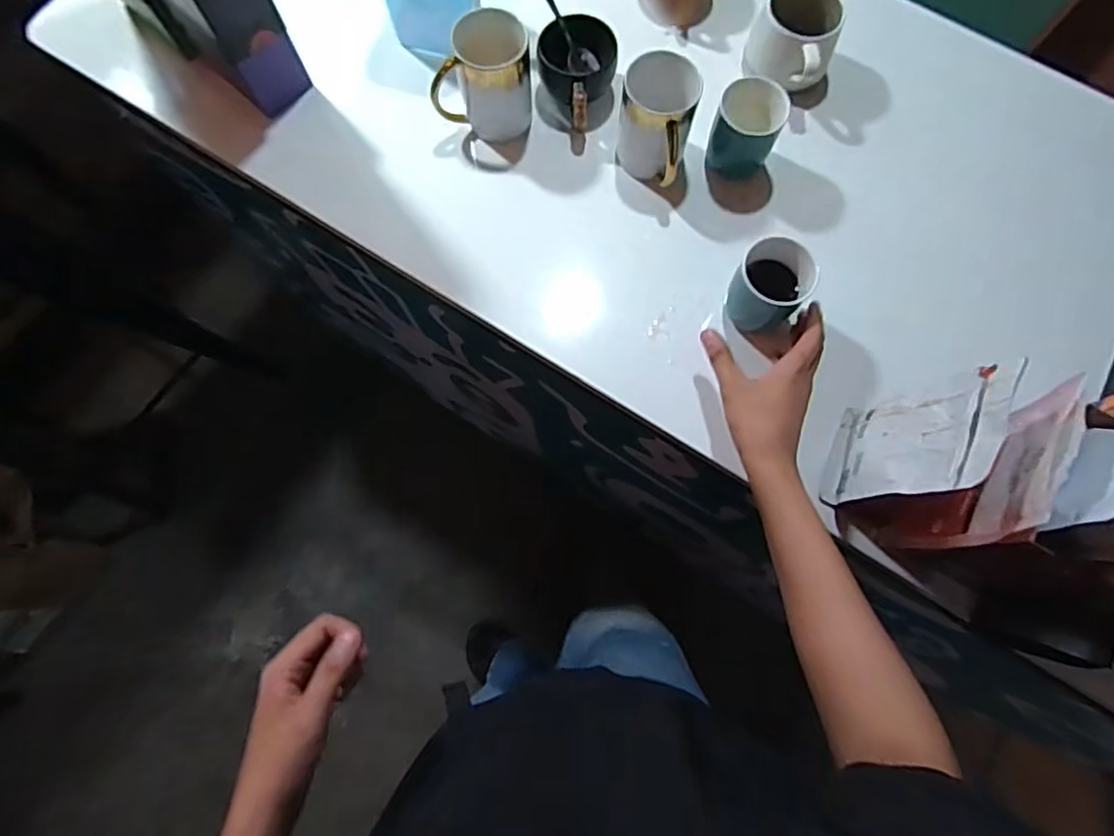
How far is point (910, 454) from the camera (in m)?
0.446
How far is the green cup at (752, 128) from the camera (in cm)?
62.4
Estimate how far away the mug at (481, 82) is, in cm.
62.1
